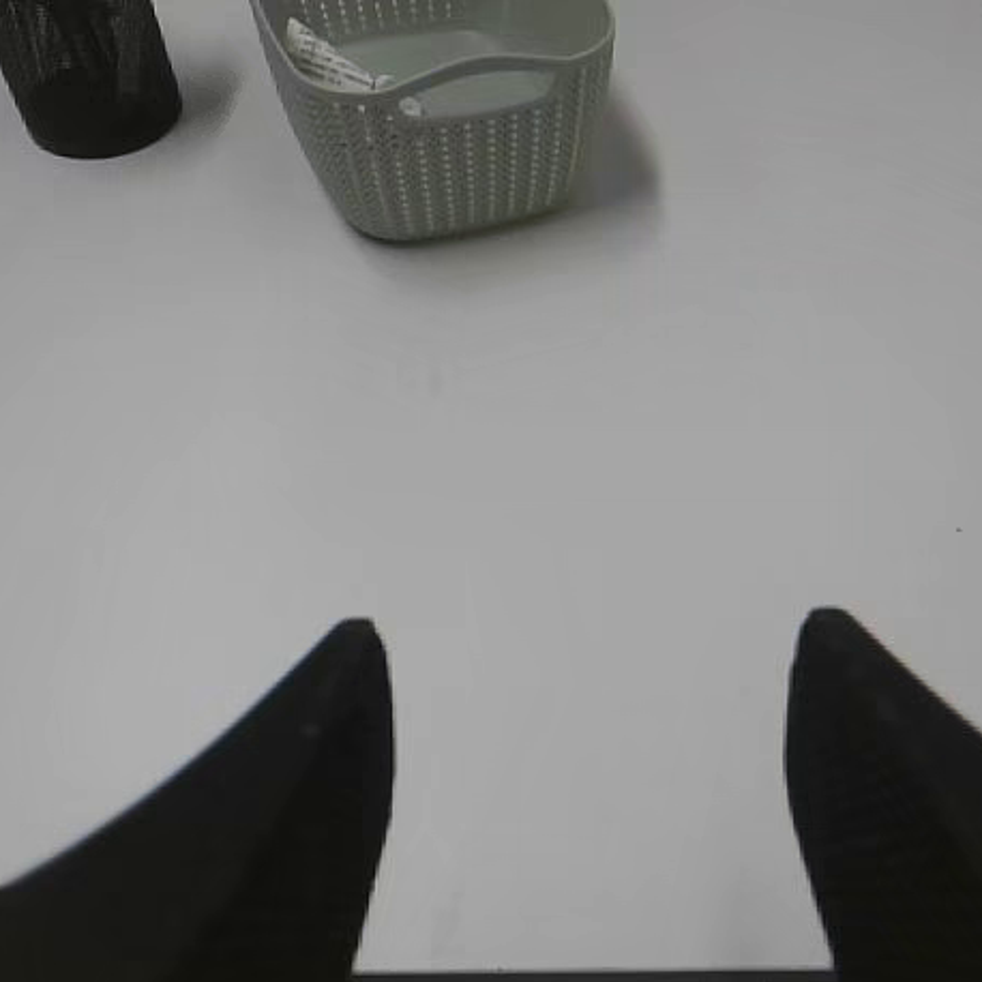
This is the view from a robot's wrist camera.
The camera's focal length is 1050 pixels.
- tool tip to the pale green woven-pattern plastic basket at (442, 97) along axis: 38.8 cm.
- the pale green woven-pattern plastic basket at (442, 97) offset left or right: 6.0 cm to the left.
